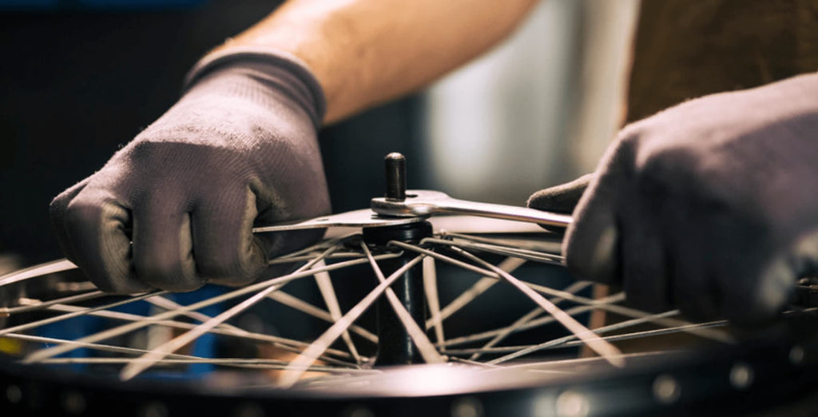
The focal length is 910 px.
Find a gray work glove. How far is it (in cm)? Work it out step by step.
Location: (203, 181)
Edges: (88, 275), (320, 91)
Apparent span = sqrt((320 - 88)^2 + (275 - 91)^2) = 296 px
Actual span ≈ 17.3 cm
Depth = focal length * actual span / apparent span = 910 * 17.3 / 296 = 53.2 cm
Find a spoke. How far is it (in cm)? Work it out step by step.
Location: (194, 306)
Edges: (24, 361), (390, 253)
Apparent span = sqrt((390 - 24)^2 + (361 - 253)^2) = 382 px
Actual span ≈ 23.0 cm
Depth = focal length * actual span / apparent span = 910 * 23.0 / 382 = 54.8 cm
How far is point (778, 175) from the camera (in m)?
0.392
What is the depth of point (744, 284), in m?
0.390
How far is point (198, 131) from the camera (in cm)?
54.9
